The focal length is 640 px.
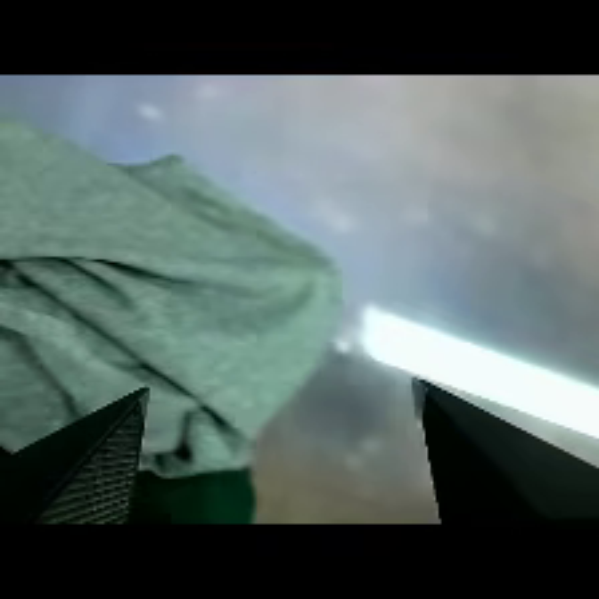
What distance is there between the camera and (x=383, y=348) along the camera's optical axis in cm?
35.3

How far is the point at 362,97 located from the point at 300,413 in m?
0.18

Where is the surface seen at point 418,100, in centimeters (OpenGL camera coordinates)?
(8.0, 12.1, -37.1)

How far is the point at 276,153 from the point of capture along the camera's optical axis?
358 mm

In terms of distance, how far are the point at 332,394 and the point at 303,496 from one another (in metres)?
0.06

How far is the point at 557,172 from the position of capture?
1.222 ft

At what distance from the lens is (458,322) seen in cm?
35.9

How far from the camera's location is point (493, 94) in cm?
37.5

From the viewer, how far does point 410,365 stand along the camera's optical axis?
35.4 centimetres

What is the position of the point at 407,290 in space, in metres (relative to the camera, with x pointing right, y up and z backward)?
(0.072, 0.011, -0.357)

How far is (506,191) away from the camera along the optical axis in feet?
1.21

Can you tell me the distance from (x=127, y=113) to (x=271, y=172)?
8.5 cm

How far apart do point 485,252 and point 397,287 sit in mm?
56

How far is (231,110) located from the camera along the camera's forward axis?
358 millimetres

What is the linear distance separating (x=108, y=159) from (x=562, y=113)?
0.26 meters

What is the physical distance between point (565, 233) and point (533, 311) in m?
0.05

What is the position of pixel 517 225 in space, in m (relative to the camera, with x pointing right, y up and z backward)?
(0.136, 0.048, -0.367)

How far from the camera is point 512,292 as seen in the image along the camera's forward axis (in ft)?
1.19
